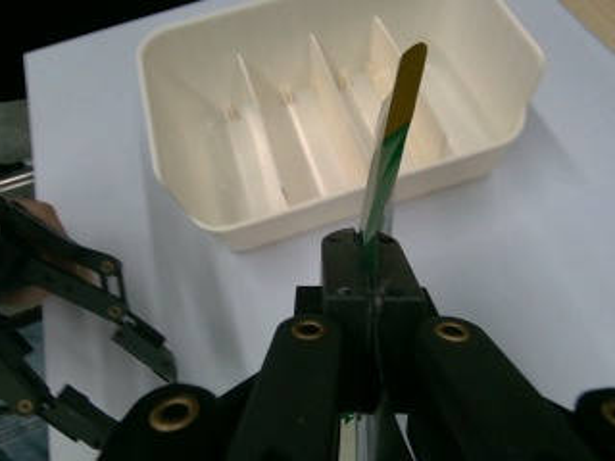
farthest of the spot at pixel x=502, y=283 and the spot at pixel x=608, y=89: the spot at pixel x=608, y=89
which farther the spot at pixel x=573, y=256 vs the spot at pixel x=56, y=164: the spot at pixel x=56, y=164
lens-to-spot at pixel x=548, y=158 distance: 31.3 cm
